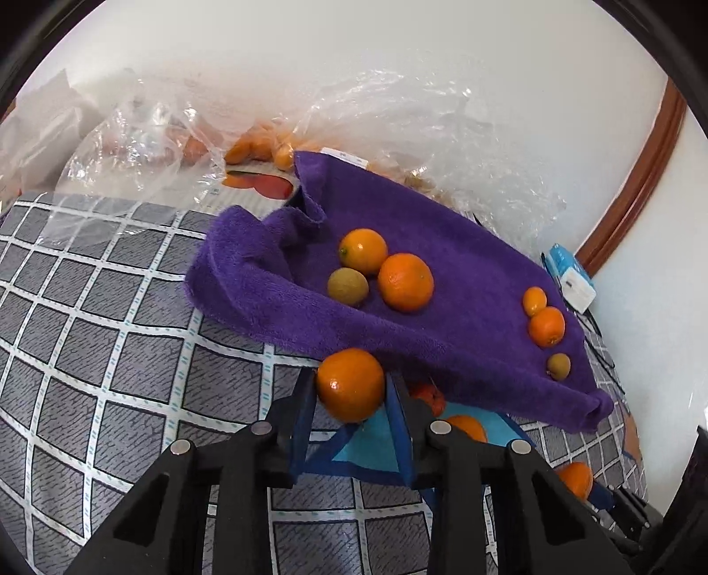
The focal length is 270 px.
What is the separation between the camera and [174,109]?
168 millimetres

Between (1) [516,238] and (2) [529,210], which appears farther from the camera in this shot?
(1) [516,238]

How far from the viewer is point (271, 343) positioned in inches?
5.43

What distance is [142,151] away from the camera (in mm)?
154

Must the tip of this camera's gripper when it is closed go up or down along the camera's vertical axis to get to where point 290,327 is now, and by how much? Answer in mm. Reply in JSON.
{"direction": "up", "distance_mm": 25}

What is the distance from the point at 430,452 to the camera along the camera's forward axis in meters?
0.070

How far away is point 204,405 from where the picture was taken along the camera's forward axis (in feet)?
0.341

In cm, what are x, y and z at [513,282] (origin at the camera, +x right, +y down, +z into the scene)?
(20.5, -3.1, 29.7)

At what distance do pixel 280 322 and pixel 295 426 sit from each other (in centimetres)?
6.0

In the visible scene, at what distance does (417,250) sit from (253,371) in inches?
7.51

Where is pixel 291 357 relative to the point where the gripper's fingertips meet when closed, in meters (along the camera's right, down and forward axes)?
(-0.030, -0.009, 0.007)

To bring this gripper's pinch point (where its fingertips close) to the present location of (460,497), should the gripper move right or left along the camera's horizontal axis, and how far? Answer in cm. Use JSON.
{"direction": "right", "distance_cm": 2.6}

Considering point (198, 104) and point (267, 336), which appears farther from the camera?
point (198, 104)

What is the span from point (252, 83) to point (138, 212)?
0.889ft

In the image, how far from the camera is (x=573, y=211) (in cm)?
42.3

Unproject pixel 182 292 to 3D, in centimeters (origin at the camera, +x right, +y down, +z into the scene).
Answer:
(-9.3, -0.8, 13.0)

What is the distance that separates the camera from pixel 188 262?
0.147 meters

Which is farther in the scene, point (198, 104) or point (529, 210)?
point (529, 210)

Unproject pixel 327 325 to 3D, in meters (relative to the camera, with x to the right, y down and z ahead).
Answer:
(-0.011, 0.008, 0.127)

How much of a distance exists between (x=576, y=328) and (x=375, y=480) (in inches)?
11.16

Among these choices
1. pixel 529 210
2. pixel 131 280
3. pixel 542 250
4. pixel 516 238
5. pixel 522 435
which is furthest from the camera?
pixel 542 250

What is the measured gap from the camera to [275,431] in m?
0.075

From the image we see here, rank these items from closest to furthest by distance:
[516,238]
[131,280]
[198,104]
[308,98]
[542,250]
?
[131,280]
[198,104]
[308,98]
[516,238]
[542,250]

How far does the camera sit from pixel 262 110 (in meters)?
0.291

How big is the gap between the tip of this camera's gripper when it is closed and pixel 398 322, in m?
0.060

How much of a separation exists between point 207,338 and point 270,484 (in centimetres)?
8.4

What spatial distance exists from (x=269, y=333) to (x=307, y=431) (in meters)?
0.060
